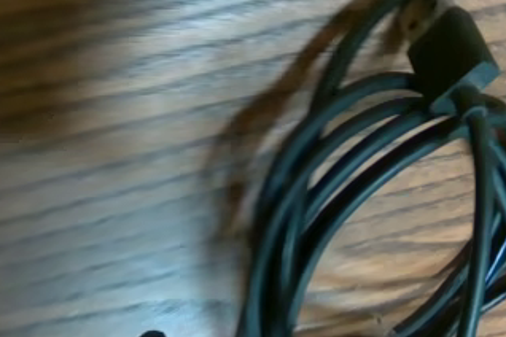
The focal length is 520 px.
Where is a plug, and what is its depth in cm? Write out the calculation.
Pixel: (452, 61)
Endpoints: (413, 69), (473, 22)
Size in the image = √((473 - 413)² + (69 - 22)²) = 76 px
Physical size ≈ 1.7 cm
Distance from the camera = focal length · physical size / size in the image = 520 · 1.7 / 76 = 11.6 cm
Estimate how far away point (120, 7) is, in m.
0.105
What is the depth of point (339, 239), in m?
0.146
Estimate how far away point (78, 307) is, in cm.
12.9
